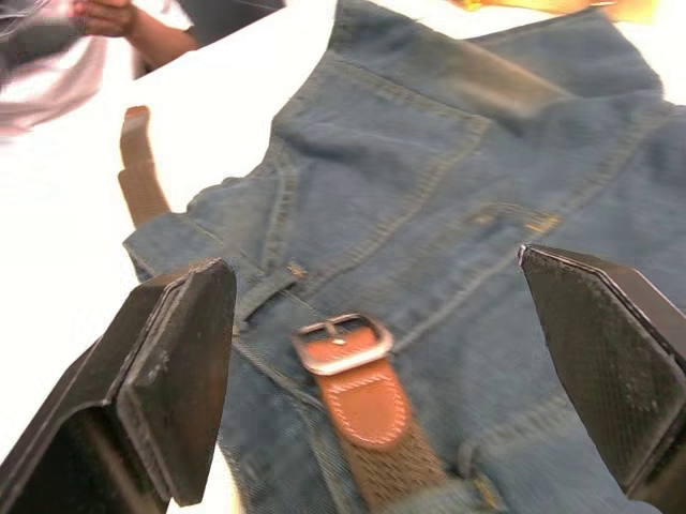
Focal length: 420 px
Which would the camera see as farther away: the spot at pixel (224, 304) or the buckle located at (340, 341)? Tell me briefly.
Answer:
The buckle located at (340, 341), it's more distant.
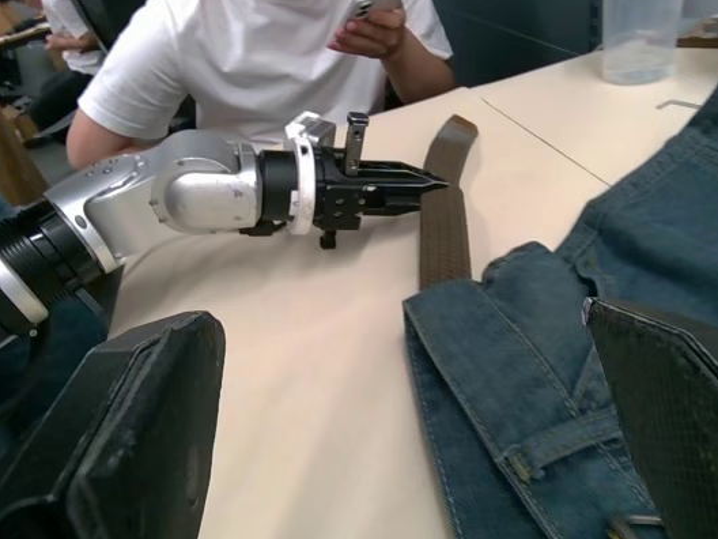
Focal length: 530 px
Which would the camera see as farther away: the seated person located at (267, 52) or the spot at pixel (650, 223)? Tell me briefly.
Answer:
The seated person located at (267, 52), it's more distant.
